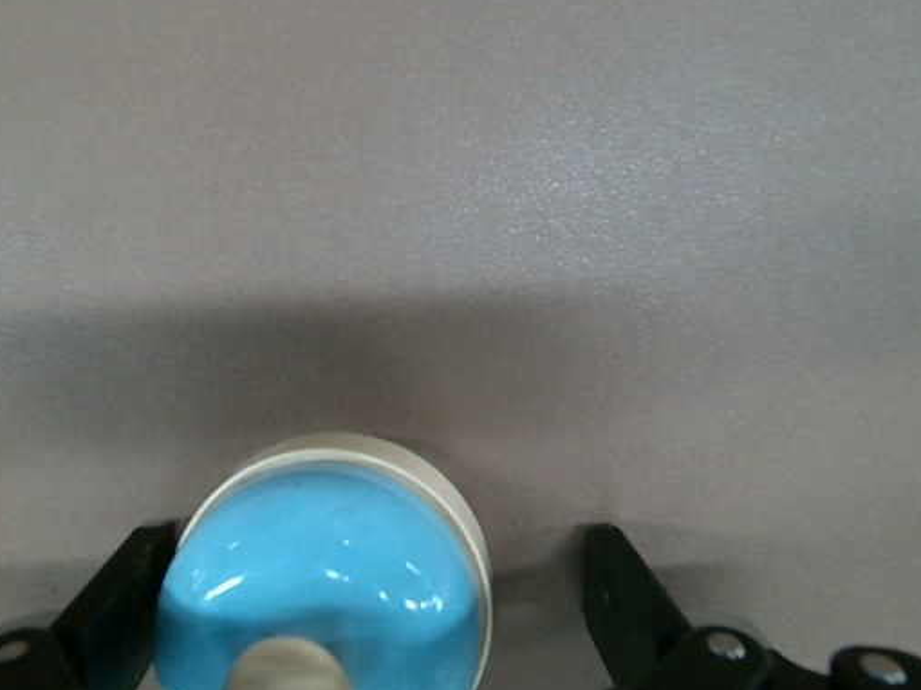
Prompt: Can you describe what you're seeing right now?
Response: I'm looking at a plain grayish surface with soft shadows and a patch of glare on it. Near the bottom, between my two black gripper fingers, is a glossy blue dome with a cream rim and a cream knob, which looks like a bell. It is closer to the left finger, and its lower part is cut off by the edge of the view.

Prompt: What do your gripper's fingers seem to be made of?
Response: They look like black plastic, with metal screws or pins at the joints.

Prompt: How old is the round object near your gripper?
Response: I can't tell its age from this photo.

